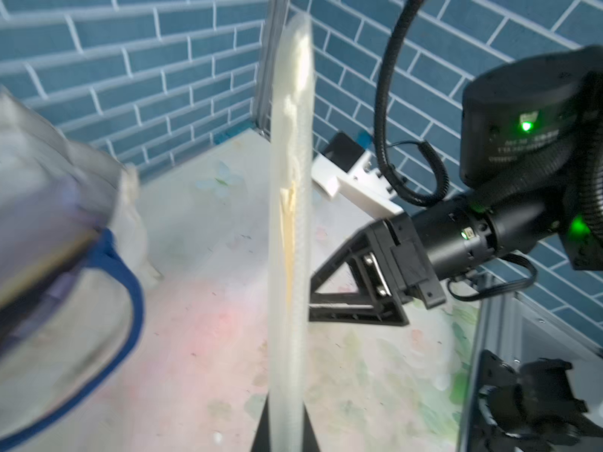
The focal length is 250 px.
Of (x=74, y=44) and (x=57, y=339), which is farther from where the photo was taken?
(x=74, y=44)

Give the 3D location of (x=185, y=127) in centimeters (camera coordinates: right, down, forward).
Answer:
(-26.2, -20.6, 56.2)

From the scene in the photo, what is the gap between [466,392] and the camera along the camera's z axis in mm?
460

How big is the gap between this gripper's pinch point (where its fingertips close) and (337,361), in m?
0.366

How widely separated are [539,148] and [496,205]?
41 millimetres

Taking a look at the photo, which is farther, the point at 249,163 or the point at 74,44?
the point at 249,163

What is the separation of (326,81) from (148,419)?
2.301 feet

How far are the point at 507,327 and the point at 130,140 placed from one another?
86.3cm

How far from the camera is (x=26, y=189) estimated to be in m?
0.277

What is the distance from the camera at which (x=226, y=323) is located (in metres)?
0.393

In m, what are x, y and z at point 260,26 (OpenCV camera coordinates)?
(-0.097, -0.430, 0.606)

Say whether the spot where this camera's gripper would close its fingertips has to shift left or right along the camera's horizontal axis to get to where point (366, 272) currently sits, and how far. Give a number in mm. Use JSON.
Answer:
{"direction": "right", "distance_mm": 52}

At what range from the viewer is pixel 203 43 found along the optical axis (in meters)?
0.496

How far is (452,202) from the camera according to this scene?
202 millimetres

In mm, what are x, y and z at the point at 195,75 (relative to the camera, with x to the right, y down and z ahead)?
(-218, -285, 517)

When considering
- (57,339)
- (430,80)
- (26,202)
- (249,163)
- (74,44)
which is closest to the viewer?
(57,339)

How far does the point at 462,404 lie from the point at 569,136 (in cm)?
47.2

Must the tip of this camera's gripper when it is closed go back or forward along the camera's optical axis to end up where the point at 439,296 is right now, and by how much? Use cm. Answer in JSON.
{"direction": "forward", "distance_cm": 7.5}

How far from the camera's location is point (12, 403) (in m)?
0.151

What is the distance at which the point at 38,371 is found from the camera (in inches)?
6.29

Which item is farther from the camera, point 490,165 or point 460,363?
point 460,363

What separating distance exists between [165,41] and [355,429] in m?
0.658

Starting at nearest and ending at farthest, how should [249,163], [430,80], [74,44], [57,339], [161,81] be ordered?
1. [57,339]
2. [74,44]
3. [161,81]
4. [430,80]
5. [249,163]

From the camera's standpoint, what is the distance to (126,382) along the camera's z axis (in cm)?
30.9

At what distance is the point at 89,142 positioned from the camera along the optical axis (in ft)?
1.327

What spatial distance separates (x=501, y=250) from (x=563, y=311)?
0.648m

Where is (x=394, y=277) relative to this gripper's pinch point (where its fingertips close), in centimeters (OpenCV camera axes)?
(6.7, -2.3, 7.9)
